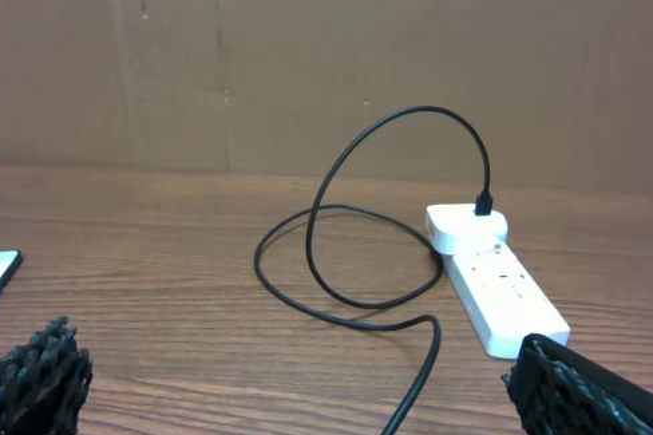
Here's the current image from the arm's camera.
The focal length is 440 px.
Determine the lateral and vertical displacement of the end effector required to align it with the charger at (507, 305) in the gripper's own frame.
Right 15.8 centimetres, down 15.1 centimetres
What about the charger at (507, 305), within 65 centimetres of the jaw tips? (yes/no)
Yes
